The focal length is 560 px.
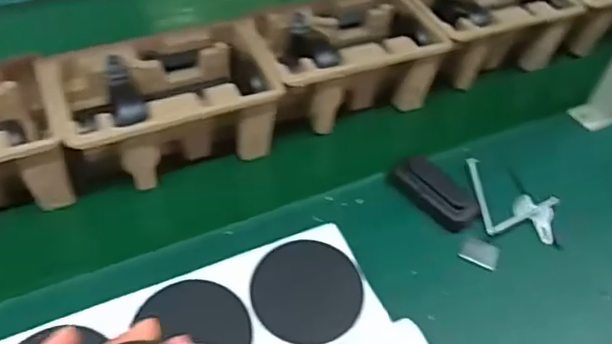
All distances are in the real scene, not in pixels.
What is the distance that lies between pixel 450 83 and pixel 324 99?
210 mm

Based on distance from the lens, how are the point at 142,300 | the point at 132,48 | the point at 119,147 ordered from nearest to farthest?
the point at 142,300
the point at 119,147
the point at 132,48

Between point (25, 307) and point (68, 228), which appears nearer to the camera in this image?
point (25, 307)

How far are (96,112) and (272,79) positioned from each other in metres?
0.186

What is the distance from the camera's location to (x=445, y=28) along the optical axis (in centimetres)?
70.4

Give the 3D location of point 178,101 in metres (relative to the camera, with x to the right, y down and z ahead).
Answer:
(-0.132, -0.073, 0.575)

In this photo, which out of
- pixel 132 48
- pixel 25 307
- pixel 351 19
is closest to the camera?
pixel 25 307

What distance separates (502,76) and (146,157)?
528mm

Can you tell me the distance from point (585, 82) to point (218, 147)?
60.0cm

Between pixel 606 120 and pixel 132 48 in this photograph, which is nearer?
pixel 132 48

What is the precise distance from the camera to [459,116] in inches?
30.95

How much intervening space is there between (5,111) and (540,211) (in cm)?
59.5

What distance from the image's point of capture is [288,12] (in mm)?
696

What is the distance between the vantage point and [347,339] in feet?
1.514

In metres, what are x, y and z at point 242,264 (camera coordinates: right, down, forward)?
(-0.055, 0.079, 0.478)

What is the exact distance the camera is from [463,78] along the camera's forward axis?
782 mm

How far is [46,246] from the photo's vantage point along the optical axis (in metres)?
0.646

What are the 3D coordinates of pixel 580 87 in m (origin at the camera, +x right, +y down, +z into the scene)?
(0.440, -0.136, 0.897)

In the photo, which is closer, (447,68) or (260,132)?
(260,132)

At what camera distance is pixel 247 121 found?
63.3 cm

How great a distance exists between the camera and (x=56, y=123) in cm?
54.7

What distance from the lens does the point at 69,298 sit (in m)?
0.516

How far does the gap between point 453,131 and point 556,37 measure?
8.39 inches
